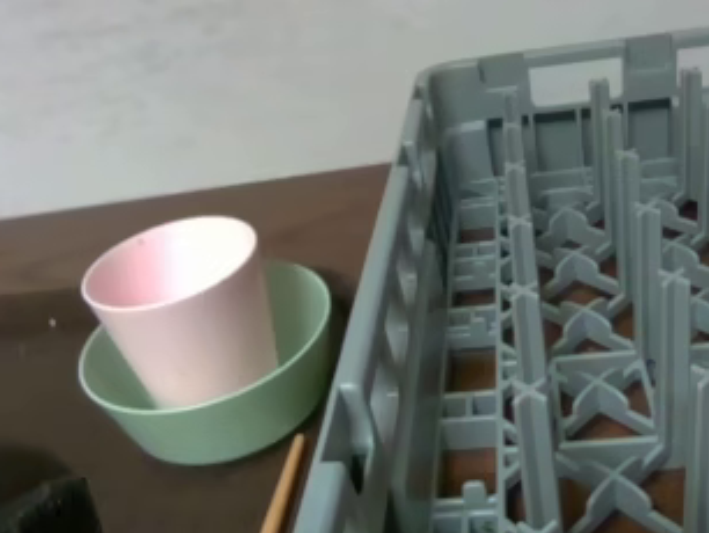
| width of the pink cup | 65 mm |
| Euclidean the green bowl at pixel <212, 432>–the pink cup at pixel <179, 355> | 35 mm |
